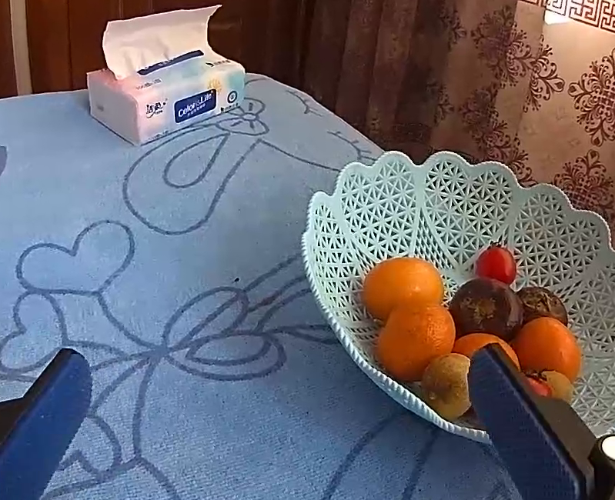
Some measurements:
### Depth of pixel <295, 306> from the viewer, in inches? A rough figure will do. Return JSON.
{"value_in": 10}

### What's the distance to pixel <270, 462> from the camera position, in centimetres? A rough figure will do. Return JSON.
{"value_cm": 19}

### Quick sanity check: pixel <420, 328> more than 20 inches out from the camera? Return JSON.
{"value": false}

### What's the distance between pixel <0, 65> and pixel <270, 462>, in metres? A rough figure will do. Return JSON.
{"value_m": 1.23}

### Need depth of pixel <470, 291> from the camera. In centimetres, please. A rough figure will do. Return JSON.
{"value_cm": 25}

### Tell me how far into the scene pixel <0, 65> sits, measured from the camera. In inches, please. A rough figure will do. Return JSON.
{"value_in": 38}

